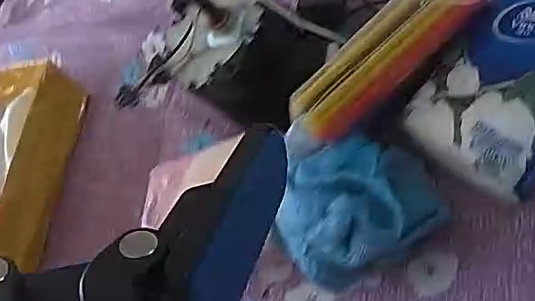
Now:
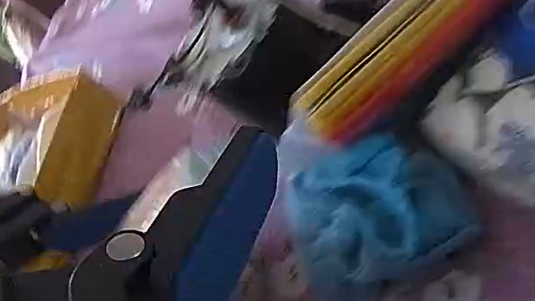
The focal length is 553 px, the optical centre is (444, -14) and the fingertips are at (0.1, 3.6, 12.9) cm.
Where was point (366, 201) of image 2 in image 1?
[356, 193]
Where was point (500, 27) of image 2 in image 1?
[472, 38]
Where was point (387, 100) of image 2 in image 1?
[373, 102]
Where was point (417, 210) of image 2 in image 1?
[400, 199]
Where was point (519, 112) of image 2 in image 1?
[489, 114]
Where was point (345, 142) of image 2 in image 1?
[335, 140]
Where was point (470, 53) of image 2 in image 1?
[445, 60]
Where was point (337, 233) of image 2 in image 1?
[336, 223]
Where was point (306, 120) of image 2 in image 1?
[302, 121]
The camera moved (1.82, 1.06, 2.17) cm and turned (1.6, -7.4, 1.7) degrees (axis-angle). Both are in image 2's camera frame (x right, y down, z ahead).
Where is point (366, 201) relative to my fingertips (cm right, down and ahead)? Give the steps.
In image 1: (356, 193)
Lens distortion: significant, but it mostly cancels in the depth
Without the rotation = (356, 193) rotated by (-1.6, 7.4, -1.7) degrees = (434, 210)
Parallax in x = 434 - 366 = 68 px
Pixels from centre = 434 - 444 = -10 px
Depth = (focal length * move right - pixels from centre * move ahead) / parallax = (553 * 1.82 - (-10) * 2.17) / 68 = (1006.46 - (-21.7)) / 68 = 1028.16 / 68 = 15.1 cm
Right of the camera ~ -2.3 cm
Down from the camera ~ 6.2 cm
From the fingertips = (right, down, depth) - fingertips = (-2.3, 6.2, 15.1) - (0.1, 3.6, 12.9) = (-2.4, 2.6, 2.2) cm
Between the fingers? no
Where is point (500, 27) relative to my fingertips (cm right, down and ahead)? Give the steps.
In image 1: (472, 38)
Lens distortion: small
Without the rotation = (472, 38) rotated by (-1.6, 7.4, -1.7) degrees = (546, 53)
Parallax in x = 546 - 500 = 46 px
Pixels from centre = 546 - 444 = 102 px
Depth = (focal length * move right - pixels from centre * move ahead) / parallax = (553 * 1.82 - 102 * 2.17) / 46 = (1006.46 - 221.34) / 46 = 785.12 / 46 = 17.1 cm
Right of the camera = (x - centre x) * depth / focal length = (500 - 444) * 17.1 / 553 = 1.7 cm
Down from the camera = (y - centre y) * depth / focal length = (27 - (-14)) * 17.1 / 553 = 1.3 cm
From the fingertips = (right, down, depth) - fingertips = (1.7, 1.3, 17.1) - (0.1, 3.6, 12.9) = (1.6, -2.3, 4.2) cm
Between the fingers? no
